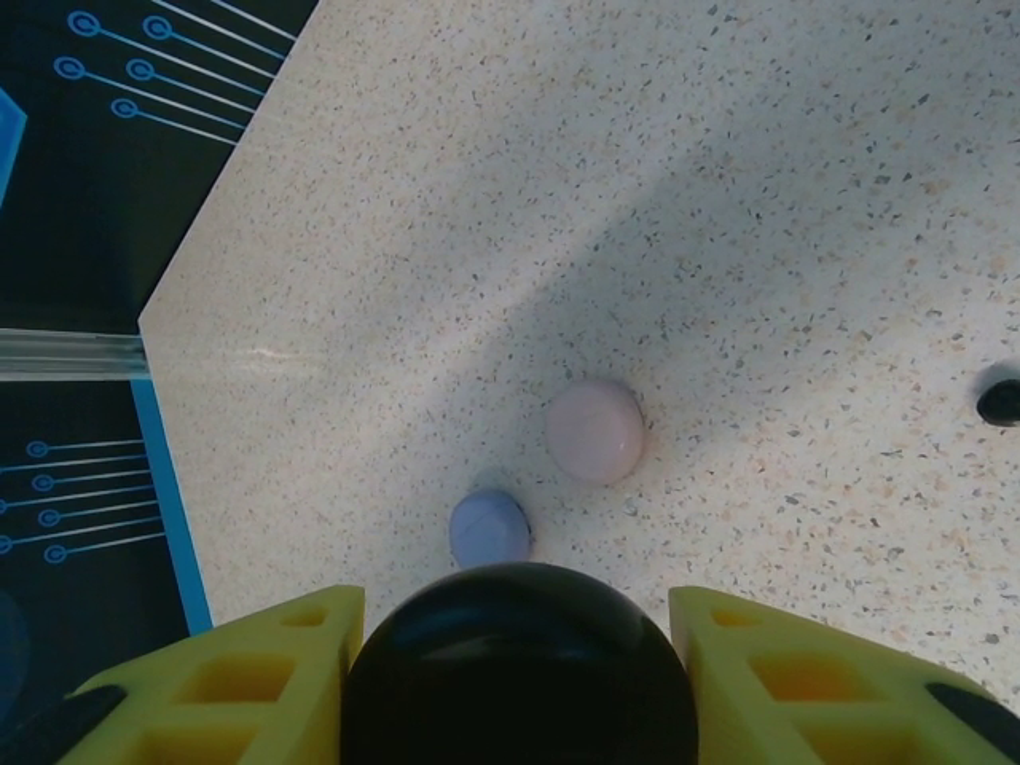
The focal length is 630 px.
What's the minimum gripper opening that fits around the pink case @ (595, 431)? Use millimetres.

About 48 mm

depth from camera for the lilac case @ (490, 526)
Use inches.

About 12.7 in

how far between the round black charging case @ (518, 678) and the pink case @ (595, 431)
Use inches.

About 8.2 in

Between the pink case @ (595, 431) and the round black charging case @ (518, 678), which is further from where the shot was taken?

The pink case

